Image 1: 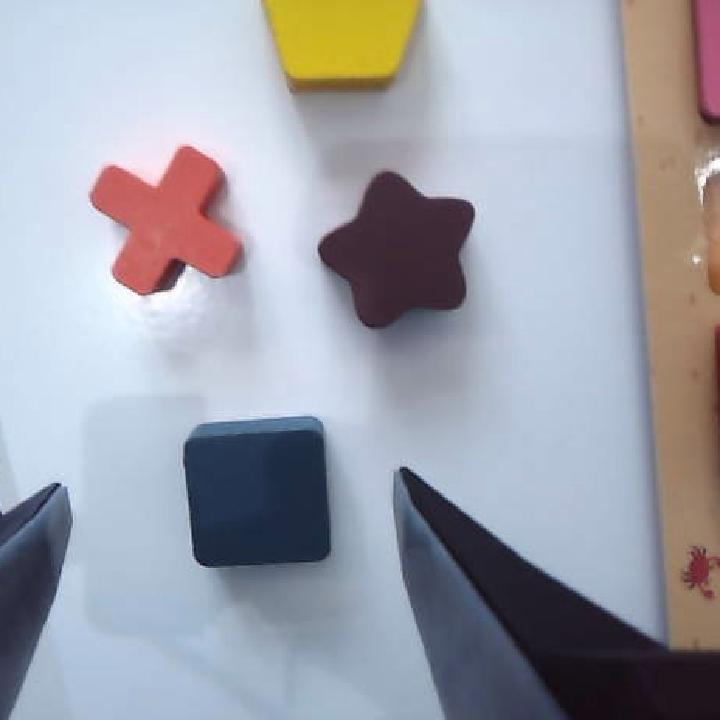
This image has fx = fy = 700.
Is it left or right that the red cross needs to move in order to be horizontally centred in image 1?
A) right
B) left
A
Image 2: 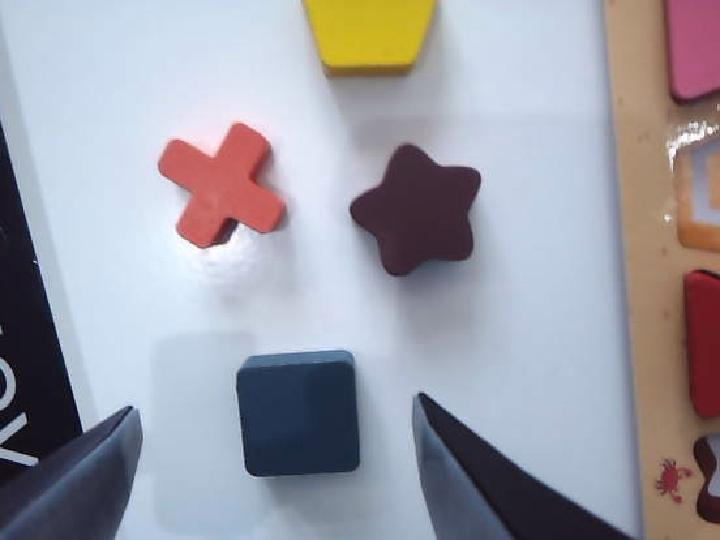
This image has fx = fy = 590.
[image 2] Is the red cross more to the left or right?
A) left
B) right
A
